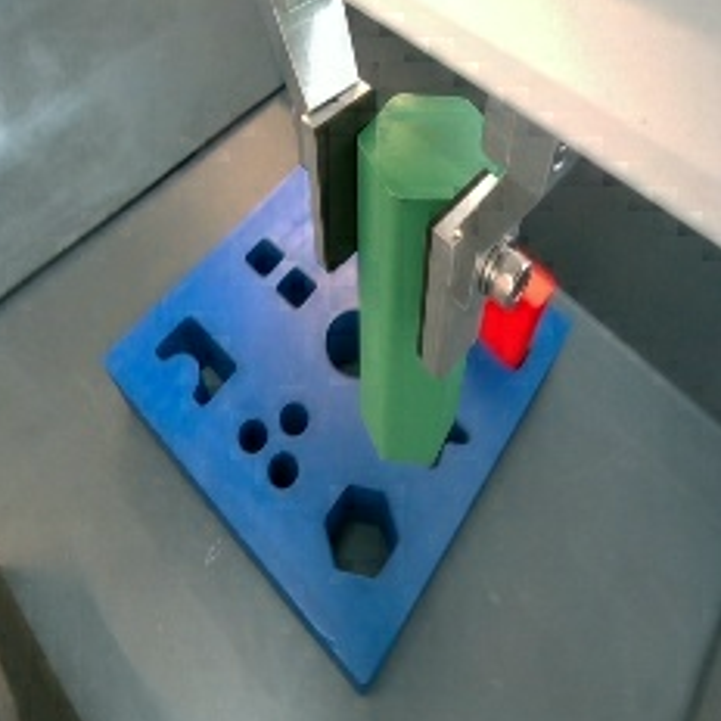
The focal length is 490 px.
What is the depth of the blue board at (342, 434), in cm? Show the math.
Actual size ≈ 23.3 cm
Edges: (142, 321), (466, 505)
Apparent size = √((466 - 142)² + (505 - 321)²) = 373 px
Distance from the camera = focal length · actual size / apparent size = 490 · 23.3 / 373 = 30.6 cm
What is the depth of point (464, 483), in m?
0.291
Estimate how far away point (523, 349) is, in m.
0.313
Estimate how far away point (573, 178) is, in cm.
37.6
